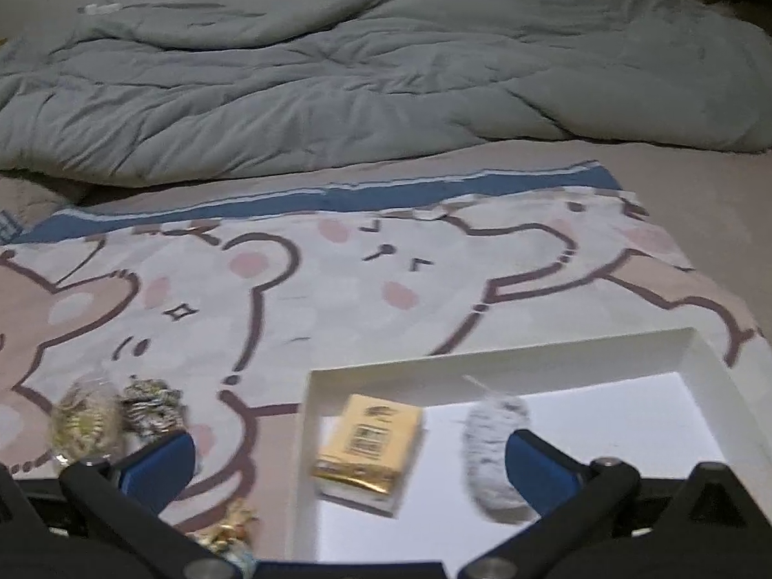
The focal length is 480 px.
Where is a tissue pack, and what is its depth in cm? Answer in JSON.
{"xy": [370, 442], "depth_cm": 31.2}
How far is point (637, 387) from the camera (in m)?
0.344
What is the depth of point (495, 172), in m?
0.646
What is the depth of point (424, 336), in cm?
42.3
